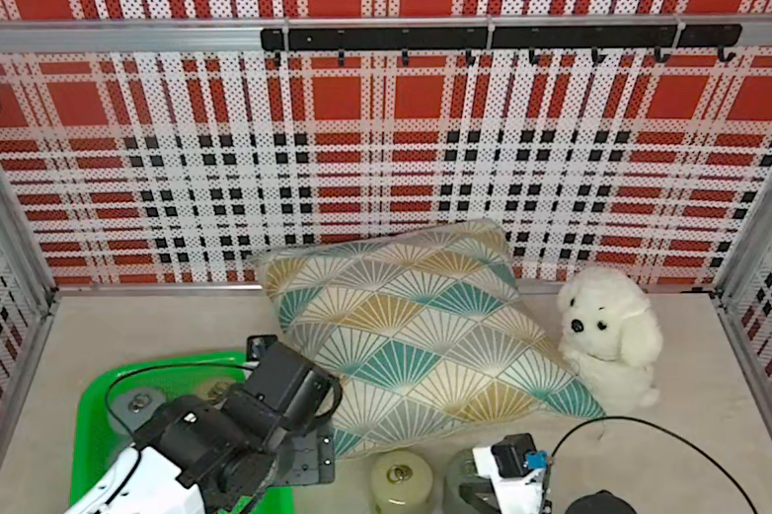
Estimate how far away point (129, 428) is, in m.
0.526
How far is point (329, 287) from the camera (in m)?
1.021
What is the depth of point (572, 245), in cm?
123.9
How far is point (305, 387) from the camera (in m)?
0.595
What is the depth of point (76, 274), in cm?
127.4
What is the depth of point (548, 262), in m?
1.269
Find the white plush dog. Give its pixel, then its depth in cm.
(610, 332), 93.8 cm
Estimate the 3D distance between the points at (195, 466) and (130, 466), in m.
0.044
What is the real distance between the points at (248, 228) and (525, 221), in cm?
46.3
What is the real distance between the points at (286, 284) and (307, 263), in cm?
4.4
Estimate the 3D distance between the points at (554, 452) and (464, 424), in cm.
33.2
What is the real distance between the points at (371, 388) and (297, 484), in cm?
25.2
